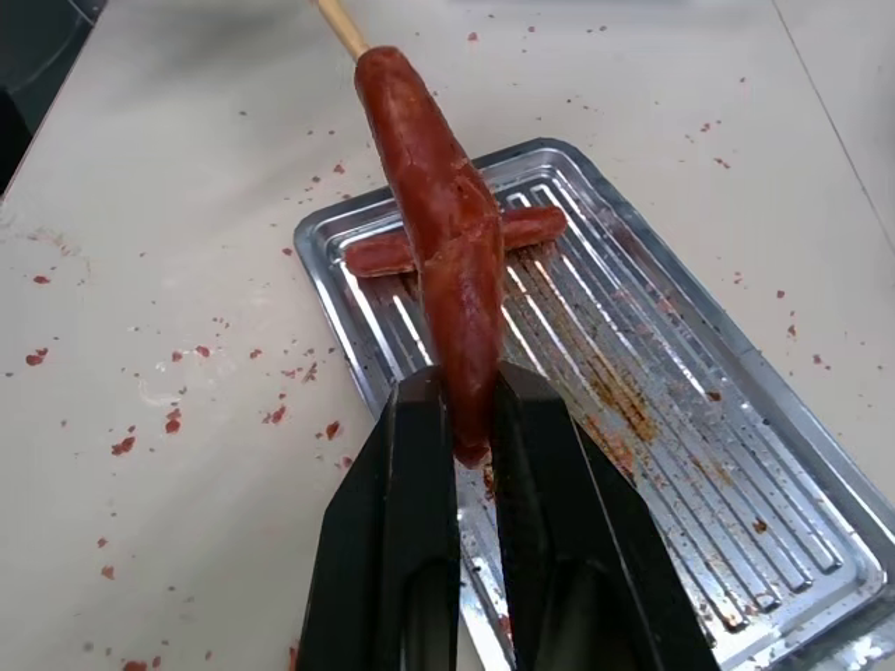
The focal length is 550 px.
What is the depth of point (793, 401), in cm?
19.1
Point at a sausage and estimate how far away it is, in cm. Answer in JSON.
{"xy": [445, 201], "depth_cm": 10.6}
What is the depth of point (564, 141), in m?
0.25
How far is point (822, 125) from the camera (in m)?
0.28
